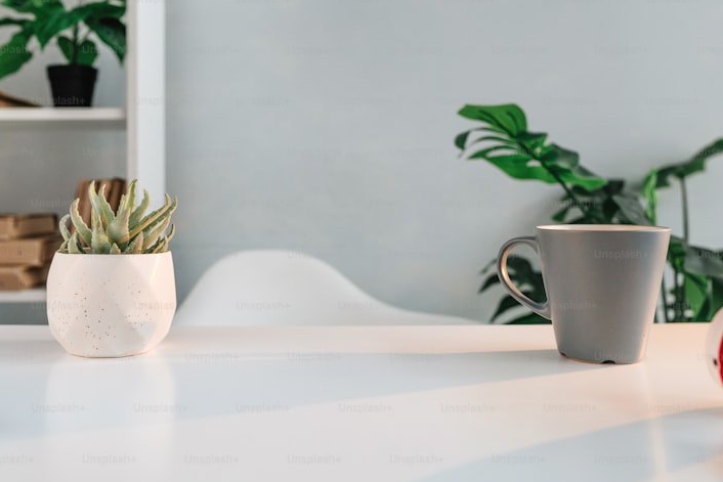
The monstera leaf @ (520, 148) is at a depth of 1.42 metres.
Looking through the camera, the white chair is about 1.50 metres away.
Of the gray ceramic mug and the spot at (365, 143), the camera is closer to the gray ceramic mug.
